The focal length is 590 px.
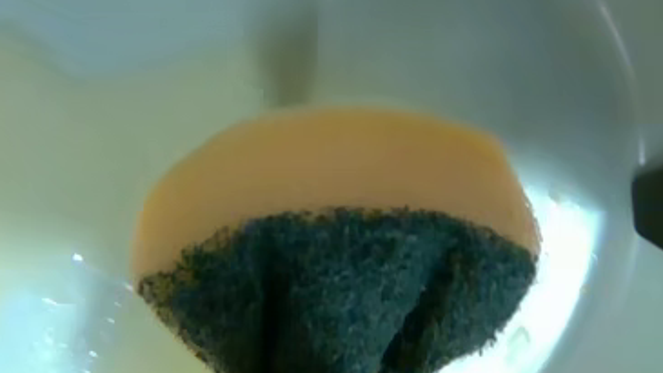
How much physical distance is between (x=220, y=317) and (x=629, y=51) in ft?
0.373

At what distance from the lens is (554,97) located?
0.133 m

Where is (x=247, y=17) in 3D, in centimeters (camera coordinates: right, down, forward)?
(-1.6, -3.1, 10.9)

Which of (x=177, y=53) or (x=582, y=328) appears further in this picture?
(x=582, y=328)

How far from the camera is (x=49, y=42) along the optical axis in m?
0.101

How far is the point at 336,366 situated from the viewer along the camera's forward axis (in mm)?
72

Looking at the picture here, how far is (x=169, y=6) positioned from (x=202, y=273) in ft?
0.190

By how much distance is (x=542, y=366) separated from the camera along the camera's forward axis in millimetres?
156

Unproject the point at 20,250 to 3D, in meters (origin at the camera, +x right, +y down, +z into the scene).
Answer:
(-0.059, 0.012, 0.110)

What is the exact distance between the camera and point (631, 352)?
158 mm

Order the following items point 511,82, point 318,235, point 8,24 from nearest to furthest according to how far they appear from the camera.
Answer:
point 318,235
point 8,24
point 511,82

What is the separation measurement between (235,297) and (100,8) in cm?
6.1

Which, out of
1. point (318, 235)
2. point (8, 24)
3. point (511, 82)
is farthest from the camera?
point (511, 82)

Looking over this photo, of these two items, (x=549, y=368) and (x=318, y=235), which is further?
(x=549, y=368)

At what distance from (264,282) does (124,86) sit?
5.5 cm

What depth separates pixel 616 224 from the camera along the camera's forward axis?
0.486 ft

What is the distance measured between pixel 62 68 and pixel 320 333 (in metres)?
0.068

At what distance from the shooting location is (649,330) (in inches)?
6.19

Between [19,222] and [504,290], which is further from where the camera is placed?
[19,222]

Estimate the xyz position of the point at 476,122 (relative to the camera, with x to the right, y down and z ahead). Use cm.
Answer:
(3.2, -1.4, 12.9)

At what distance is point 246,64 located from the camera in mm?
111

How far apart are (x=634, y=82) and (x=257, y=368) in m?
0.112

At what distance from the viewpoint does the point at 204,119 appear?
11.1cm
